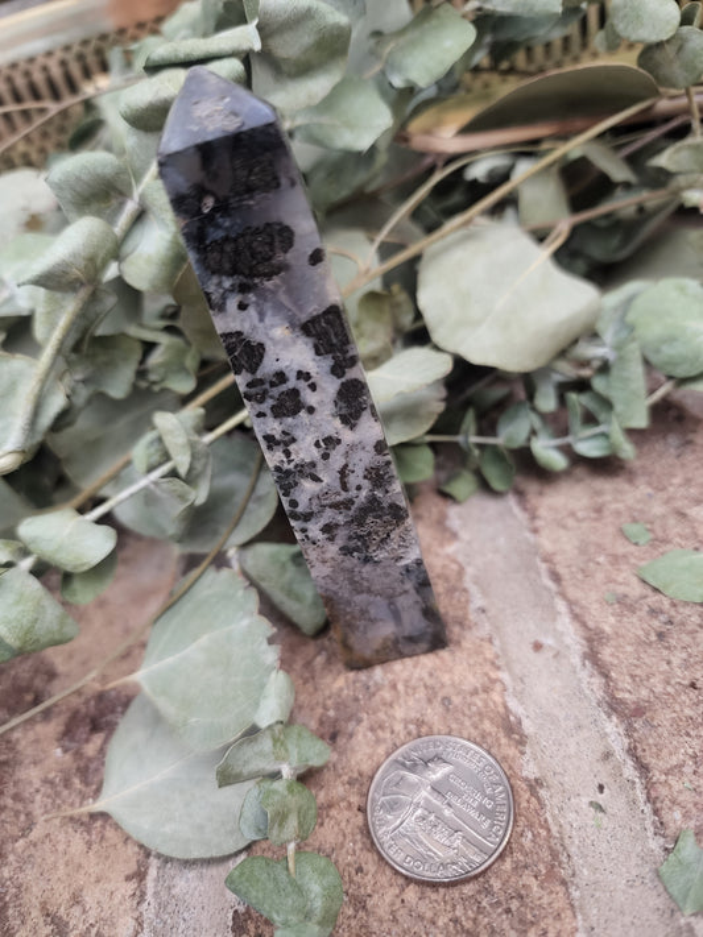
> Depth estimate for point (381, 685), please. I need it in centimetres.
20.1
> Hey, which is nearer the camera, the dried eucalyptus leaf located at (210, 660) or the gray stone obelisk located at (296, 368)?
gray stone obelisk
> Depth reading at the silver coin located at (439, 809) (centimetres)?
18.3
> Camera distance of point (689, 767) (centimetres)?
17.6
> What is the distance between the camera and point (666, 579) (centimetres)?
19.9
> Find the distance between point (702, 790) and the camera. I need it in centimetres.
17.4
> What's the as-the-crow-flies distance from the silver coin located at (439, 809) to the gray stone obelisk located at (296, 368) (centimetres)?
7.7
